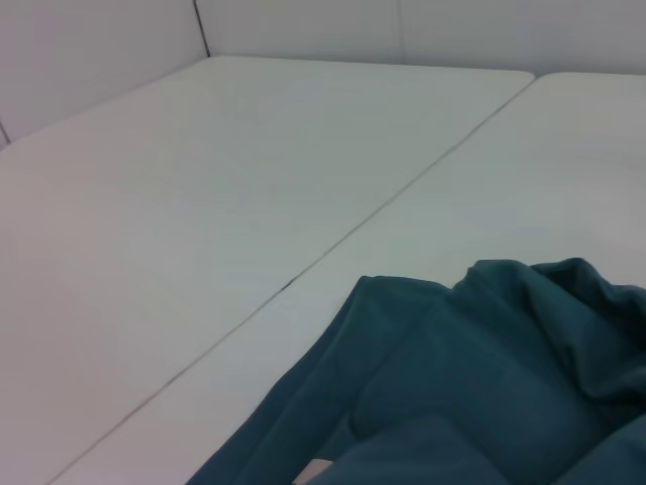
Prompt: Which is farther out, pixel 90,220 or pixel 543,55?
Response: Pixel 543,55

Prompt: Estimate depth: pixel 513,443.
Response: 278 mm

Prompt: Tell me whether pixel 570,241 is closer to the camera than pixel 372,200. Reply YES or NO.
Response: YES

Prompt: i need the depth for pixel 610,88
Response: 646 mm

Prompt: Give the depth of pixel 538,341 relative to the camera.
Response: 305 mm

